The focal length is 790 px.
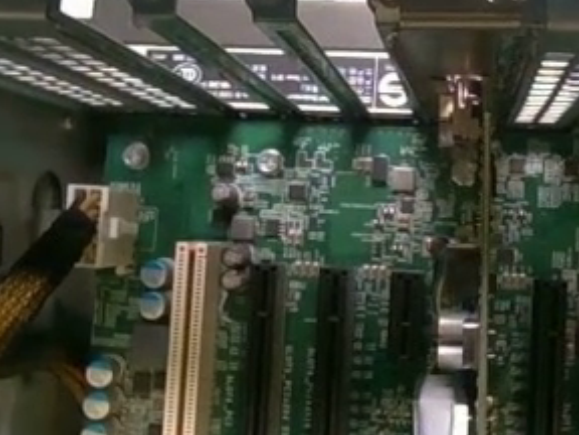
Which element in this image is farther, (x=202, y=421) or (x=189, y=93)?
(x=202, y=421)

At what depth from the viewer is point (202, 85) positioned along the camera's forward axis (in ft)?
0.653

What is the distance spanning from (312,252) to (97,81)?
79mm

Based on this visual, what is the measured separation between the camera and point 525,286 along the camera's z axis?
0.224m

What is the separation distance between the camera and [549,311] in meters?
0.218

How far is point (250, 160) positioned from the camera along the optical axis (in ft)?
0.796

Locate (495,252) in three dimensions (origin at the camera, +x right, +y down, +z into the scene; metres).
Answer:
(0.060, 0.010, 0.226)

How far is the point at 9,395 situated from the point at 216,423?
0.057 metres

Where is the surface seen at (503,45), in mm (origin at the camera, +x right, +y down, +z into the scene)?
(38, -30, 134)

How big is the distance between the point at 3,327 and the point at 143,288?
0.067 meters

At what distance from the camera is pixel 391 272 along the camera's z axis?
232 millimetres

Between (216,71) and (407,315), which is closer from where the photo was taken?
(216,71)

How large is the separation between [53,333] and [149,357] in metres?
0.028

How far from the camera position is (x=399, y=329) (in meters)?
0.228

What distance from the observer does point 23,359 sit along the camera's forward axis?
0.710ft

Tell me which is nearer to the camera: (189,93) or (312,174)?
(189,93)

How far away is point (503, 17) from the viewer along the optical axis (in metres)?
0.121

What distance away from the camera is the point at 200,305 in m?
0.231

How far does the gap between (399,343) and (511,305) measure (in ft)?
0.113

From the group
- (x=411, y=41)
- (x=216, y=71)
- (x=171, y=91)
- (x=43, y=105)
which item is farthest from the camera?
(x=43, y=105)

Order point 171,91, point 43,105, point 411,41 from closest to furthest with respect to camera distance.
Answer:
point 411,41 → point 171,91 → point 43,105

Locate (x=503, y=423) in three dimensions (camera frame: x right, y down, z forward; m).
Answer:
(0.061, 0.059, 0.224)

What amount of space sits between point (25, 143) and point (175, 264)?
0.171 ft
